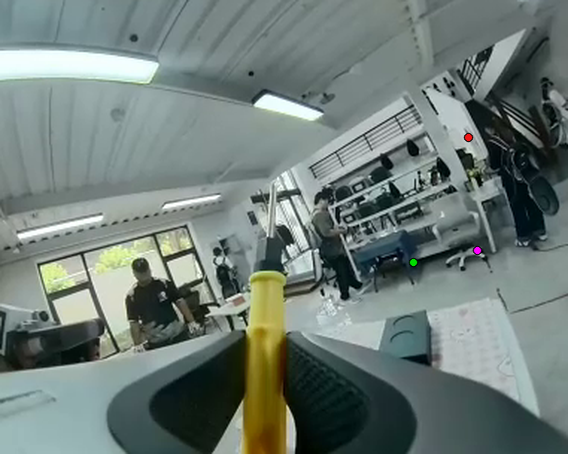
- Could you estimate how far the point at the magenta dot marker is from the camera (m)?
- Approximately 2.40 m
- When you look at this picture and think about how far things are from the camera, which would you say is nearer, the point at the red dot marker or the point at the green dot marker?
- The point at the green dot marker
